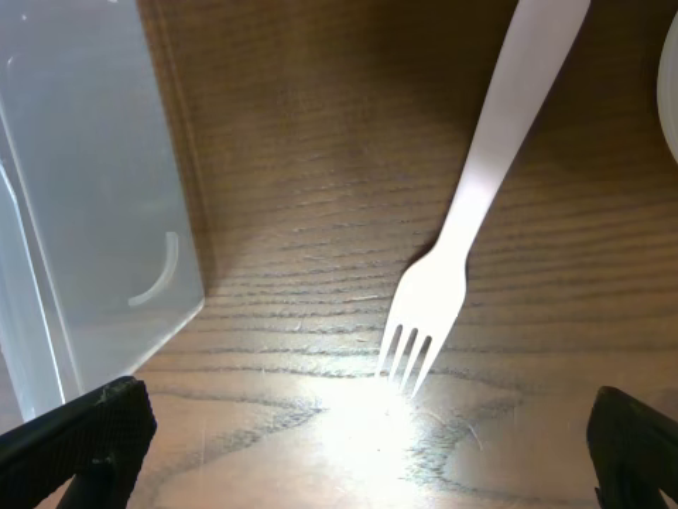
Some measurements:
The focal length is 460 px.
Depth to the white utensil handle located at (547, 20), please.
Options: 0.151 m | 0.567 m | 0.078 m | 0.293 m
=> 0.151 m
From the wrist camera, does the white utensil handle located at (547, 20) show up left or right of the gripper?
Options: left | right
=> right
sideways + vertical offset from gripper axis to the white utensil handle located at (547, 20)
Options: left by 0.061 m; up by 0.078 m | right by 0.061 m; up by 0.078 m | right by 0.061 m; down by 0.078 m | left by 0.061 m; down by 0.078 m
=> right by 0.061 m; up by 0.078 m
